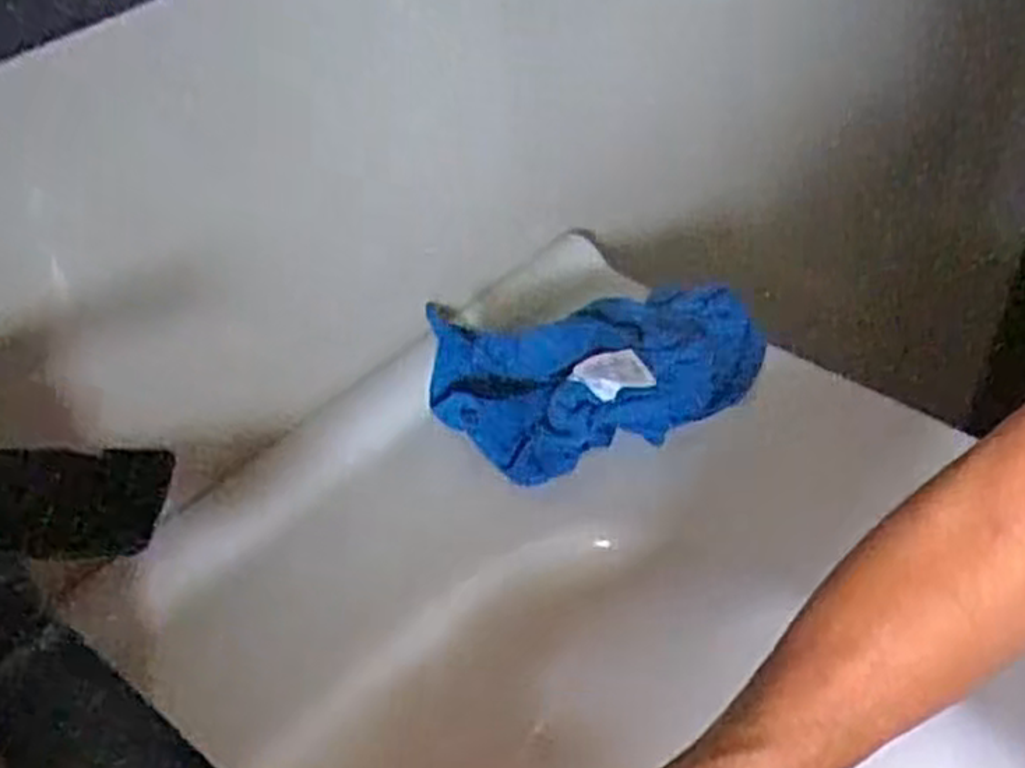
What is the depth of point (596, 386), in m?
0.552
